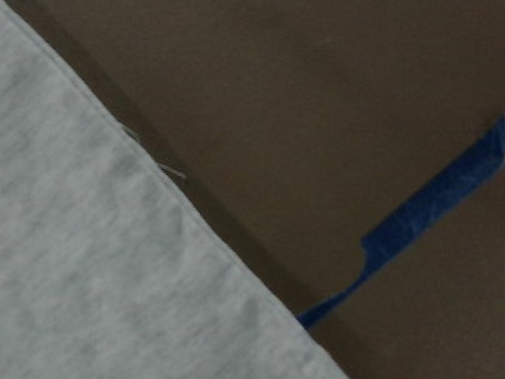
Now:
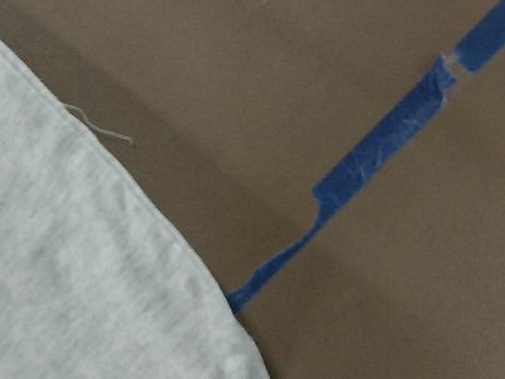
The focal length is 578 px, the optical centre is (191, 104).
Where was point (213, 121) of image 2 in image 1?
[263, 159]
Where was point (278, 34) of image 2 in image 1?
[338, 75]
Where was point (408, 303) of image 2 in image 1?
[451, 367]
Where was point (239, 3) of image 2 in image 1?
[301, 39]
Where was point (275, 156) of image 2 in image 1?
[325, 201]
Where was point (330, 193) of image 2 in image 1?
[379, 244]
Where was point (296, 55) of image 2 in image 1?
[356, 98]
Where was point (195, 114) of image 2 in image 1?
[246, 149]
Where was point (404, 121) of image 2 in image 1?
[461, 177]
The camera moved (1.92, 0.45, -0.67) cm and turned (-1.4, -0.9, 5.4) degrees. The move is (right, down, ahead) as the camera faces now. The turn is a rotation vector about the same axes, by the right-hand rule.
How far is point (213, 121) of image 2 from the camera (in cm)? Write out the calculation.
In image 1: (263, 159)
Lens distortion: small
Without the rotation = (263, 159) rotated by (1.4, 0.9, -5.4) degrees = (276, 137)
Parallax in x = 276 - 213 = 63 px
Pixels from centre = 276 - 191 = 85 px
Depth = (focal length * move right - pixels from centre * move ahead) / parallax = (578 * 1.92 - 85 * (-0.67)) / 63 = (1109.76 - (-56.95)) / 63 = 1166.71 / 63 = 18.5 cm
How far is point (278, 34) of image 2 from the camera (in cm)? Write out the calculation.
In image 1: (338, 75)
Lens distortion: small
Without the rotation = (338, 75) rotated by (1.4, 0.9, -5.4) degrees = (344, 46)
Parallax in x = 344 - 278 = 66 px
Pixels from centre = 344 - 191 = 153 px
Depth = (focal length * move right - pixels from centre * move ahead) / parallax = (578 * 1.92 - 153 * (-0.67)) / 66 = (1109.76 - (-102.51)) / 66 = 1212.27 / 66 = 18.4 cm
